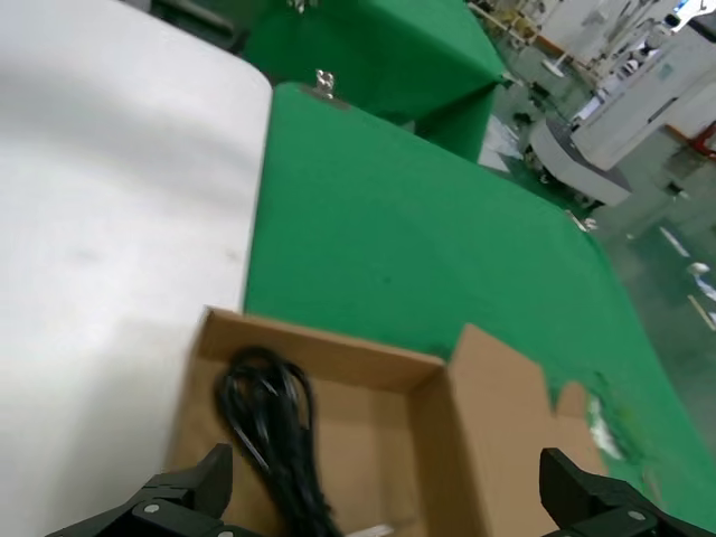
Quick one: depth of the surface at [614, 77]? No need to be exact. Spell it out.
five hundred twelve centimetres
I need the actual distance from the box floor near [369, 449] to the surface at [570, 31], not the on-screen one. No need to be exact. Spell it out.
six hundred forty-one centimetres
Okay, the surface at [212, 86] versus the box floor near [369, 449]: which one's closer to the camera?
the box floor near [369, 449]
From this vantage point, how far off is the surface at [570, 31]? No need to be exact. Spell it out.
five hundred thirty-two centimetres
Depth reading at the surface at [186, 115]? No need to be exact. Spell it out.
forty-four centimetres
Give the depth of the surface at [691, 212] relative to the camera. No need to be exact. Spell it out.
four hundred thirty-two centimetres
